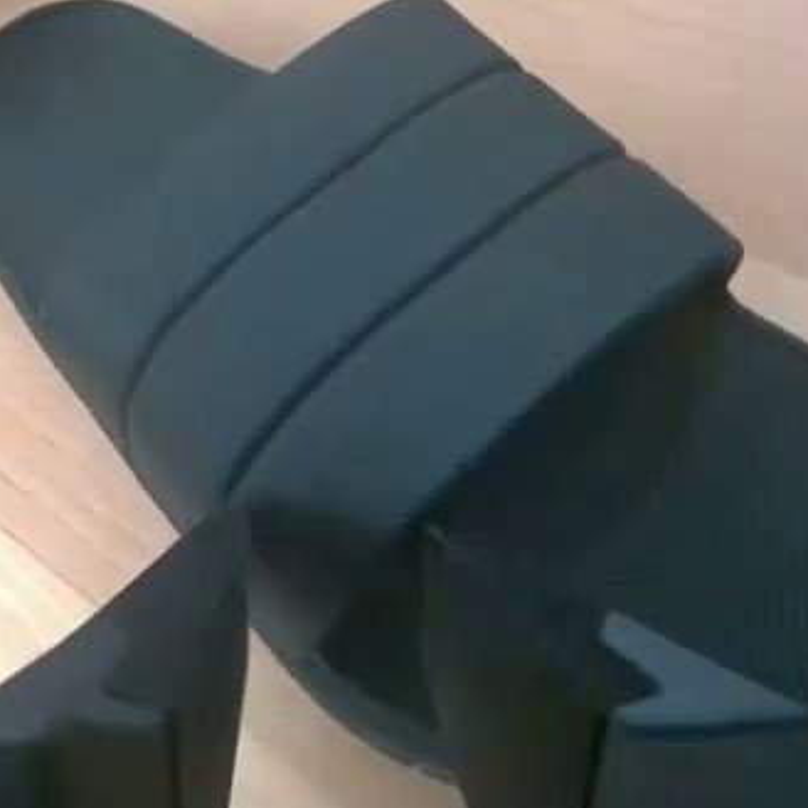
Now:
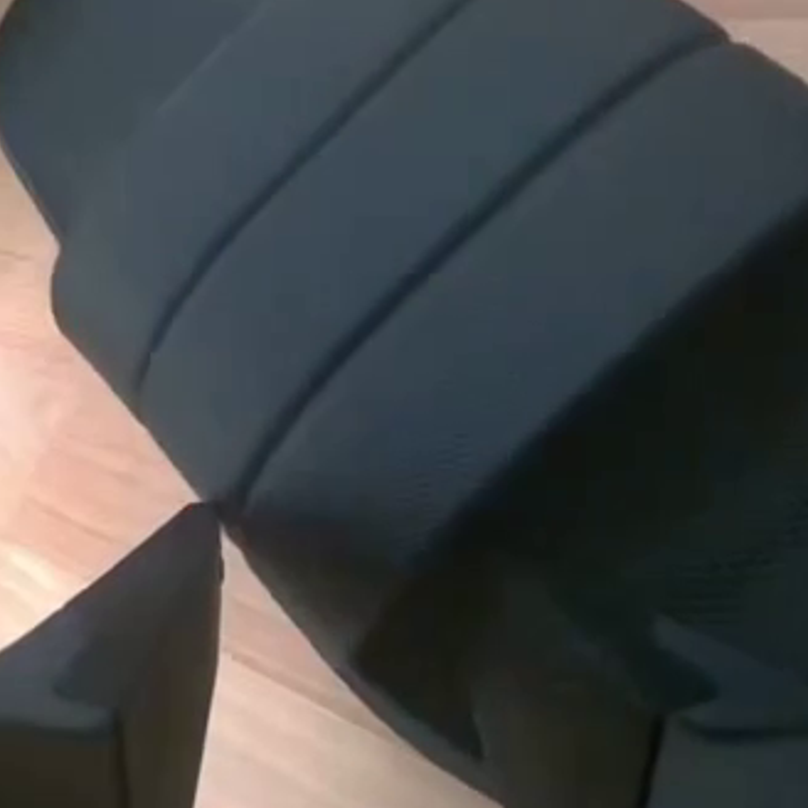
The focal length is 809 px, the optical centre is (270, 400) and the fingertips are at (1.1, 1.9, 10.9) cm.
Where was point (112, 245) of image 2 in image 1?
[99, 274]
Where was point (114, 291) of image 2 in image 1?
[104, 311]
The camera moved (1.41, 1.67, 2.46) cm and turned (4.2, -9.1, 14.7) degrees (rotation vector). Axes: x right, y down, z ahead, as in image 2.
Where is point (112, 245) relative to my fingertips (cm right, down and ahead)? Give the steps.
In image 1: (99, 274)
Lens distortion: small
Without the rotation = (99, 274) rotated by (-4.2, 9.1, -14.7) degrees = (211, 366)
Parallax in y = 366 - 245 = 121 px
Pixels from centre = 366 - 400 = -34 px
Depth = (focal length * move down - pixels from centre * move ahead) / parallax = (809 * 1.67 - (-34) * 2.46) / 121 = (1351.03 - (-83.64)) / 121 = 1434.67 / 121 = 11.9 cm
Right of the camera = (x - centre x) * depth / focal length = (112 - 270) * 11.9 / 809 = -2.3 cm
Down from the camera = (y - centre y) * depth / focal length = (245 - 400) * 11.9 / 809 = -2.3 cm
Offset = (right, down, depth) - fingertips = (-2.3, -2.3, 11.9) - (1.1, 1.9, 10.9) = (-3.4, -4.2, 1.0) cm
Would closing now pinch that exact spot? no
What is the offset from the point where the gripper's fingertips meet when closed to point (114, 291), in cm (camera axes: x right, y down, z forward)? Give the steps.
In image 1: (104, 311)
Lens distortion: small
Without the rotation = (104, 311) rotated by (-4.2, 9.1, -14.7) degrees = (225, 399)
Parallax in x = 225 - 114 = 111 px
Pixels from centre = 225 - 270 = -45 px
Depth = (focal length * move right - pixels from centre * move ahead) / parallax = (809 * 1.41 - (-45) * 2.46) / 111 = (1140.69 - (-110.7)) / 111 = 1251.39 / 111 = 11.3 cm
Right of the camera = (x - centre x) * depth / focal length = (114 - 270) * 11.3 / 809 = -2.2 cm
Down from the camera = (y - centre y) * depth / focal length = (291 - 400) * 11.3 / 809 = -1.5 cm
Offset = (right, down, depth) - fingertips = (-2.2, -1.5, 11.3) - (1.1, 1.9, 10.9) = (-3.3, -3.4, 0.4) cm
Would closing now pinch that exact spot? no
